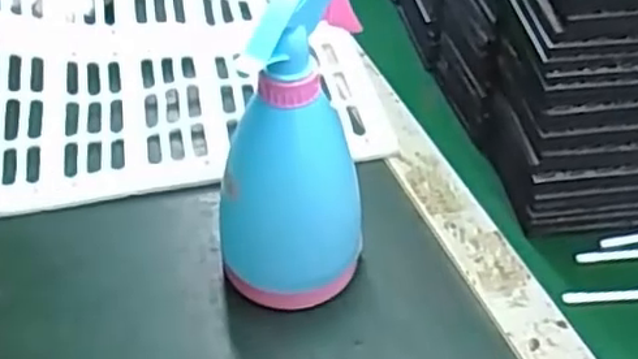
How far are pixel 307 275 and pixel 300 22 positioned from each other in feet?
0.498

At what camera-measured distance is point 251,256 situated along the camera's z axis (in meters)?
0.458

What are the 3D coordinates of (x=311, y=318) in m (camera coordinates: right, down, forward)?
(-0.004, 0.079, 0.473)

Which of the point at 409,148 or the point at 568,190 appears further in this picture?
the point at 409,148

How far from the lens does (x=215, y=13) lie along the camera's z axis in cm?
66.1

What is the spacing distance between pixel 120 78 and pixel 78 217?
130 millimetres

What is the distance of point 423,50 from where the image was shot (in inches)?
24.99

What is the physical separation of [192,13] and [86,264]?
0.248 meters

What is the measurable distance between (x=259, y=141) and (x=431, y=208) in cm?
15.7

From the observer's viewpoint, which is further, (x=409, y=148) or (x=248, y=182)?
(x=409, y=148)

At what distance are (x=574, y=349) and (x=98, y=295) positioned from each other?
0.275 meters

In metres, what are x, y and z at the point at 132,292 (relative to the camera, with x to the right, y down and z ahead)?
(-0.111, 0.067, 0.485)

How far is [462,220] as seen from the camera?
0.526 meters

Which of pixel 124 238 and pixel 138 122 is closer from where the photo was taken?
pixel 124 238

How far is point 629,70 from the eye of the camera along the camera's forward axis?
44.6 centimetres

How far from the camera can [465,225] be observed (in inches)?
20.58

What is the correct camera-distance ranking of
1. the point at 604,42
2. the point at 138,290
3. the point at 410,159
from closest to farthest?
1. the point at 604,42
2. the point at 138,290
3. the point at 410,159

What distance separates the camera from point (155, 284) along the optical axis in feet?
1.608

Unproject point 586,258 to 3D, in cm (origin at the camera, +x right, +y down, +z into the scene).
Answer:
(16.7, 4.9, 51.5)

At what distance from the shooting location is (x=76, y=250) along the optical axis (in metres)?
0.504

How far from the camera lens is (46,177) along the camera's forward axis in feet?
1.760

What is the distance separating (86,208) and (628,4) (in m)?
0.348

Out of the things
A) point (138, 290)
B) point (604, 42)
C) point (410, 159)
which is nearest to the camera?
point (604, 42)
